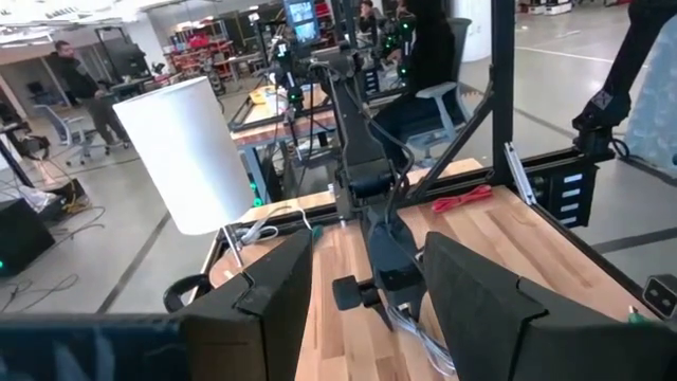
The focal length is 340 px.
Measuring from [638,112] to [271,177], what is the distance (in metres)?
2.593

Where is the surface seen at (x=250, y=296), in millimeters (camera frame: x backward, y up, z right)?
(-65, -20, -17)

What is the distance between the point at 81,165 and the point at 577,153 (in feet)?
20.279

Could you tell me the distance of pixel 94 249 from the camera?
299.6 centimetres

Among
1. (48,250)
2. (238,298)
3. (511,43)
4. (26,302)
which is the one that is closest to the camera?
(238,298)

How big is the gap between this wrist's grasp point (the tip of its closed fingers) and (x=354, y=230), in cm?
74.1

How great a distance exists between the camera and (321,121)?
1891 millimetres

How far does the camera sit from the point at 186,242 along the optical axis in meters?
2.755

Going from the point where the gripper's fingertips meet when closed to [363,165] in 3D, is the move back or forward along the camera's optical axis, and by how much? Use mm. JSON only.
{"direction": "forward", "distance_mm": 395}

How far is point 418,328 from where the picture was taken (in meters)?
0.547

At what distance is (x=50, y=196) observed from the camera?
3.704 m

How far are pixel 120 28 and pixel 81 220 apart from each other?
2.923 meters

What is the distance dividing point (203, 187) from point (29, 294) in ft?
9.726

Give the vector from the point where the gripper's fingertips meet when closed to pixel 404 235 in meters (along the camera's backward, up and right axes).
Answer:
(-0.323, -0.034, 0.070)

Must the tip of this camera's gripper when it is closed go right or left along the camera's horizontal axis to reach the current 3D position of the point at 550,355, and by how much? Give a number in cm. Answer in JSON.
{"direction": "right", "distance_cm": 2.3}

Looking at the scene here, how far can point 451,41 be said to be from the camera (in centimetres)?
212.2

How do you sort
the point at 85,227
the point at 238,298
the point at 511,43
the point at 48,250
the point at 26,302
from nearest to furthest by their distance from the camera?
the point at 238,298 < the point at 511,43 < the point at 26,302 < the point at 48,250 < the point at 85,227

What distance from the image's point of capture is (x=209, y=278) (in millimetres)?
740

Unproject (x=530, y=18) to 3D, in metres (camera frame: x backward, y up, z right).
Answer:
(-5.600, 2.888, 3.129)

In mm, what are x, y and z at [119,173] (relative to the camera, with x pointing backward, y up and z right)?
(-4818, 291, -3145)

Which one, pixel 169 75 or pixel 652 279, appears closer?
pixel 652 279

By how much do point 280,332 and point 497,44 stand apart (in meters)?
0.806

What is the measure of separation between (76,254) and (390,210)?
3.495 meters

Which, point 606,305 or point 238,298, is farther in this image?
point 606,305

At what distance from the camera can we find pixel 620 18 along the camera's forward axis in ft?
17.755

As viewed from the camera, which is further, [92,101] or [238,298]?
[92,101]

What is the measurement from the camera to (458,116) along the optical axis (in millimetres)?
2267
